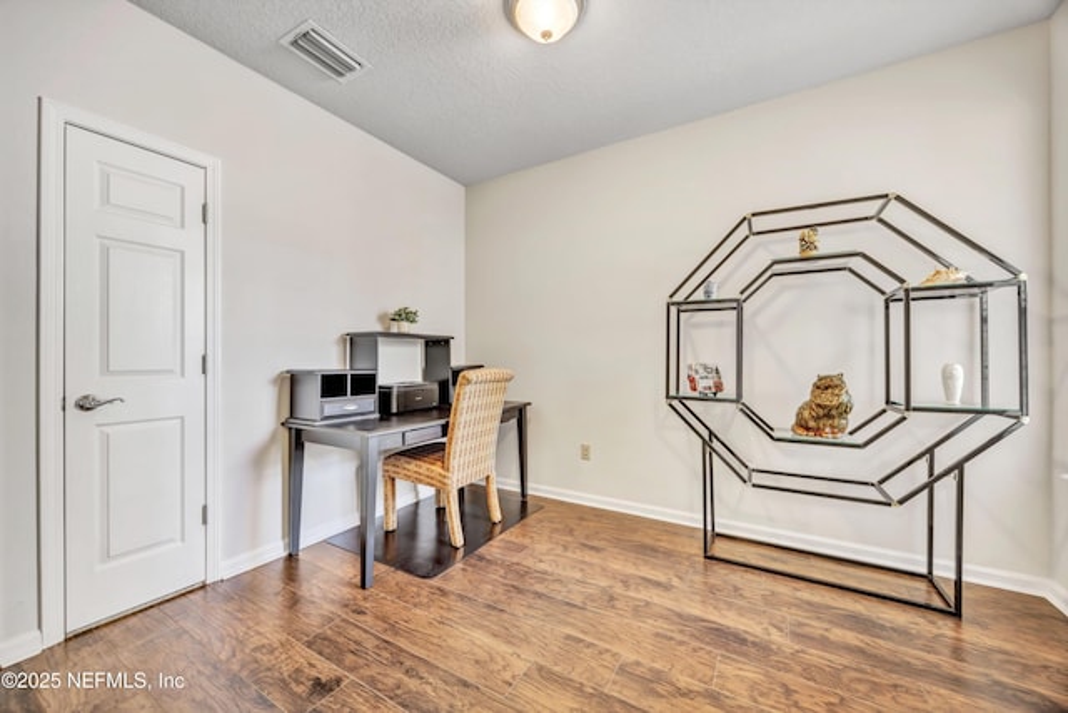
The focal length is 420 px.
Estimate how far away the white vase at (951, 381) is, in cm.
185.2
